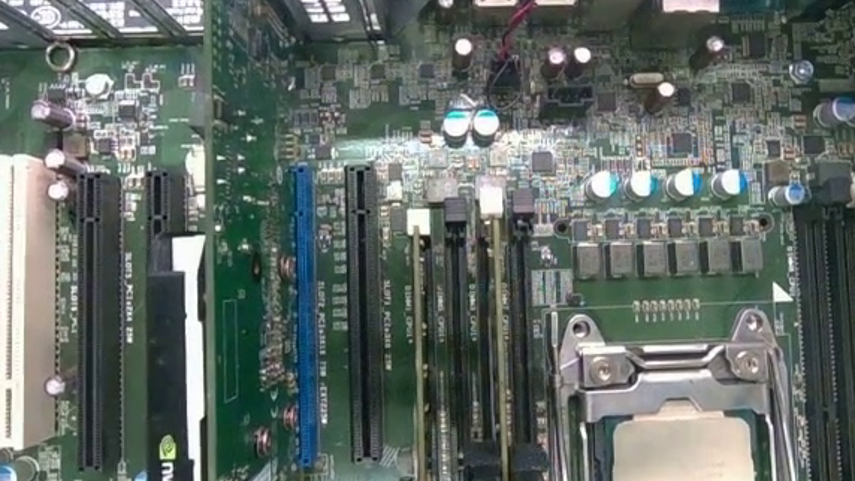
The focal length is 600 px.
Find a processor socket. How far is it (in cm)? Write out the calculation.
Position in the image: (683, 447)
Endpoints: (613, 465), (754, 470)
Apparent span = √((754 - 613)² + (470 - 465)²) = 141 px
Real span ≈ 4.3 cm
Distance from the camera = focal length × real span / apparent span = 600 × 4.3 / 141 = 18.3 cm
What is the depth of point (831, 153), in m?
0.193
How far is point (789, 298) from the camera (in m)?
0.190
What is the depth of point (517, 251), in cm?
18.4
